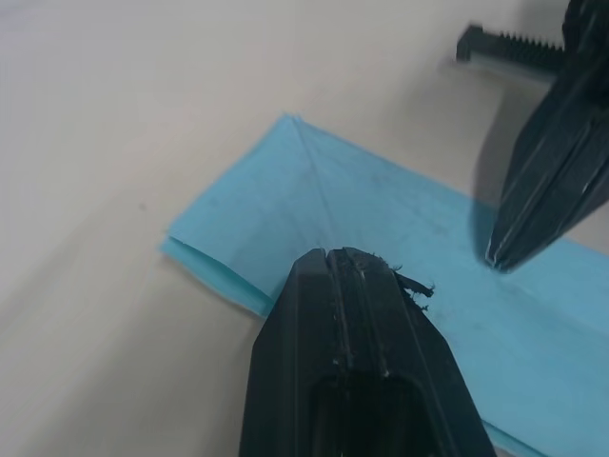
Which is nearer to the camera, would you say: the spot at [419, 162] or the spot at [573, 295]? spot at [573, 295]
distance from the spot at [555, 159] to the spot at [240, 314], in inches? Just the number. 3.6
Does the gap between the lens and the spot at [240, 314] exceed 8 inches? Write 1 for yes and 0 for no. 0
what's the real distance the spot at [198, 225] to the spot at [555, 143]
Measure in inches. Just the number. 3.9
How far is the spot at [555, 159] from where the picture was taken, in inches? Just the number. 3.8
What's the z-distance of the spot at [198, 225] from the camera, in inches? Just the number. 4.1
